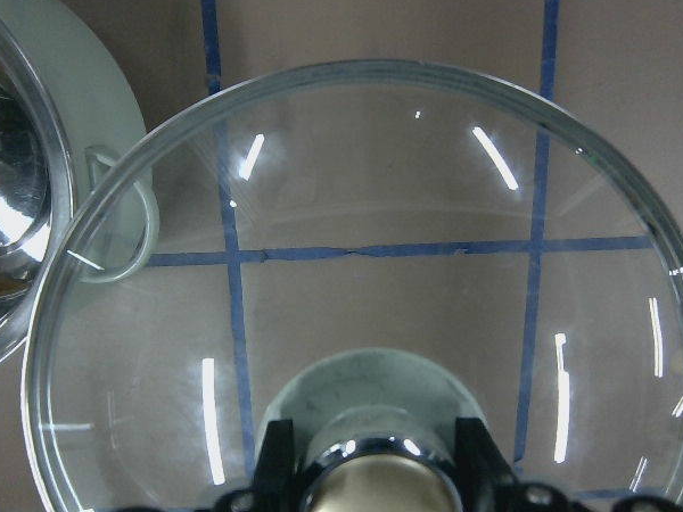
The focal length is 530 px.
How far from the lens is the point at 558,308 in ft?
1.407

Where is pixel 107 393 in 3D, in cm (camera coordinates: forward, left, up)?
(37.8, 16.9, -9.9)

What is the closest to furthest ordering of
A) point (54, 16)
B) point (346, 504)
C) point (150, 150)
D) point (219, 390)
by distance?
point (346, 504) < point (150, 150) < point (54, 16) < point (219, 390)

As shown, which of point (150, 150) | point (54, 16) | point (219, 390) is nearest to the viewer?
point (150, 150)

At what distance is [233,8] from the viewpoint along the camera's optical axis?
0.361m

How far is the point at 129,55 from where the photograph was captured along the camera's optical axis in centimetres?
36.6

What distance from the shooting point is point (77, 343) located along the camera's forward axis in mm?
368

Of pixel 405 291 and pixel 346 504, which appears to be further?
pixel 405 291

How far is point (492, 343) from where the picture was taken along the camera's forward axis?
17.13 inches

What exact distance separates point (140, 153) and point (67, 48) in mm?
146

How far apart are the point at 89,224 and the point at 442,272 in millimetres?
285

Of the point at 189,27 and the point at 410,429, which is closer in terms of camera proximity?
the point at 410,429

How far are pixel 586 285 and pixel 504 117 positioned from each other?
0.943ft

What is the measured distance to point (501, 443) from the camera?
18.27 inches

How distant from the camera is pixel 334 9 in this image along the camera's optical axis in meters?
0.364

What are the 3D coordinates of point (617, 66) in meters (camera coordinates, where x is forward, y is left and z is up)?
(0.380, -0.197, 0.135)

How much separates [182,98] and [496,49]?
0.738ft

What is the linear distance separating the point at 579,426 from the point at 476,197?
0.205 metres

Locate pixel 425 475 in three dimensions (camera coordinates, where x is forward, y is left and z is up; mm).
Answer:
(127, -20, -53)

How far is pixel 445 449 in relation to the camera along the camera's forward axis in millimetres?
137

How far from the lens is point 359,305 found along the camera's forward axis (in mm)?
423

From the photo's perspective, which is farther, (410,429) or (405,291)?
(405,291)

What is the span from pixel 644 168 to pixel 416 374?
33.9 cm
